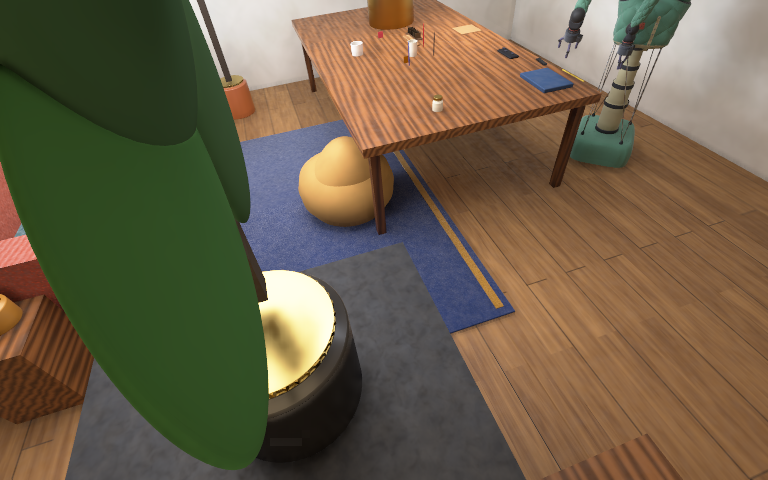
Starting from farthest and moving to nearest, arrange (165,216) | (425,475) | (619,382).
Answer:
(619,382) → (425,475) → (165,216)

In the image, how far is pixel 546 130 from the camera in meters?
3.598

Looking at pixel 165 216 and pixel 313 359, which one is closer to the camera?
pixel 165 216

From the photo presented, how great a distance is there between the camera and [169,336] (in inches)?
8.12

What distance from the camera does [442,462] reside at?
0.865 m

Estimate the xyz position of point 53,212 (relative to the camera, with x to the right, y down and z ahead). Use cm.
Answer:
(-13.3, -1.1, 15.4)

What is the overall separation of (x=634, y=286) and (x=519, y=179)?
118.7 cm

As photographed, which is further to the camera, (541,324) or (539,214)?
(539,214)

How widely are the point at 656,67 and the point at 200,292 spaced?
440.9cm

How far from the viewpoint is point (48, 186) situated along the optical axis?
15.4 centimetres

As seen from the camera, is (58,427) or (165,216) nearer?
(165,216)

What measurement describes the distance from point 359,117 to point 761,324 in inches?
100.40

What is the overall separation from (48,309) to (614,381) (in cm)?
285.0

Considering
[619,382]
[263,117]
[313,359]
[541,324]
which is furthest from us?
[263,117]

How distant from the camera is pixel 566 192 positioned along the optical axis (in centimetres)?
294.9

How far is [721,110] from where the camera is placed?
3043 mm

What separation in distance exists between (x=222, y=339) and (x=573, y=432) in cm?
195.8

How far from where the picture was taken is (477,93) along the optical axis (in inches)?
100.96

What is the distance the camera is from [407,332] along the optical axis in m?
1.106

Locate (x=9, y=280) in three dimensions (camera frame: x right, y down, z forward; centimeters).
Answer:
(-176.6, 19.1, 180.4)

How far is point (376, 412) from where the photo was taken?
953 mm

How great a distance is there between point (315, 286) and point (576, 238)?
2277mm

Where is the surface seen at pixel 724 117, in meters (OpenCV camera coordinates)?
(2.703, -0.972, 3.036)
